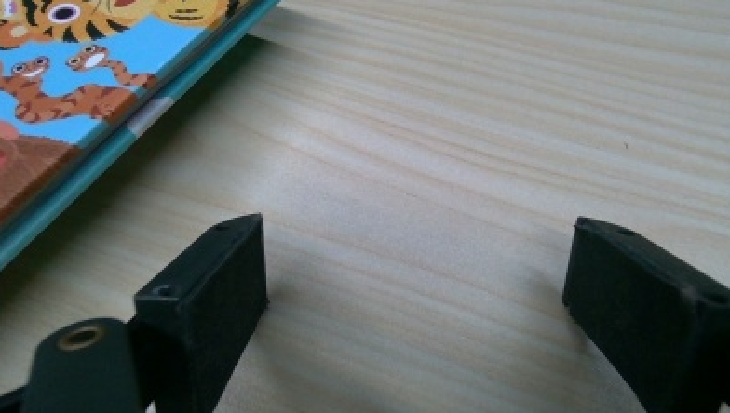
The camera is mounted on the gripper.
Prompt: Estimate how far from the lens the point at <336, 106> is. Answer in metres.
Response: 0.135

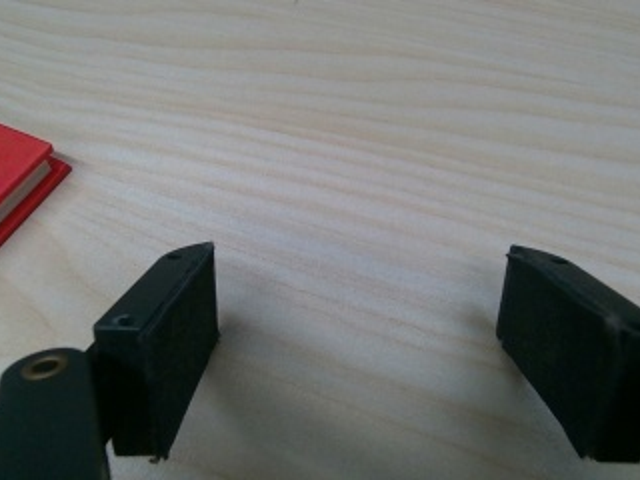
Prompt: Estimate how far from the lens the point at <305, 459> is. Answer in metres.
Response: 0.091

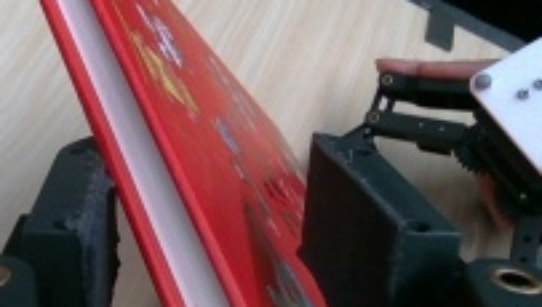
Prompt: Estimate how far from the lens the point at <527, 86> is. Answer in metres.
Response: 0.257

